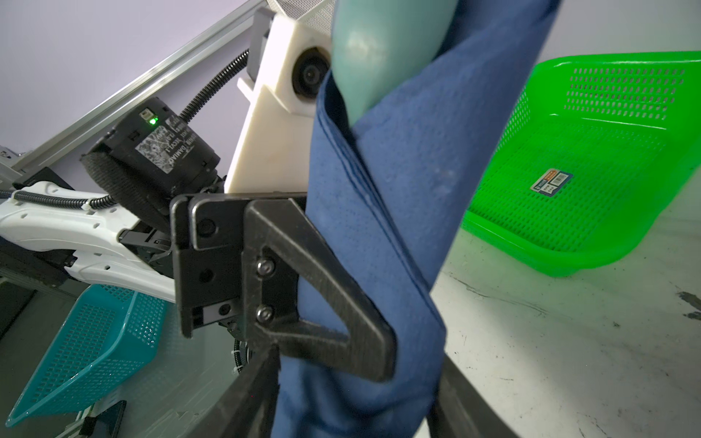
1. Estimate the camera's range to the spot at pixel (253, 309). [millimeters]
About 110 mm.
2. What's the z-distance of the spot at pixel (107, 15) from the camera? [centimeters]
Depth: 39.2 cm.
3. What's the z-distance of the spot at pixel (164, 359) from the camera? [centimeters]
Approximately 55.2 cm.
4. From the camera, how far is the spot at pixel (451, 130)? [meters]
Approximately 0.058 m.
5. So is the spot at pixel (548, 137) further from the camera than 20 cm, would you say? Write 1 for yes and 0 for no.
1
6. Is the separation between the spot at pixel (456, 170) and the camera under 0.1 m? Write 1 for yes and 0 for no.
1
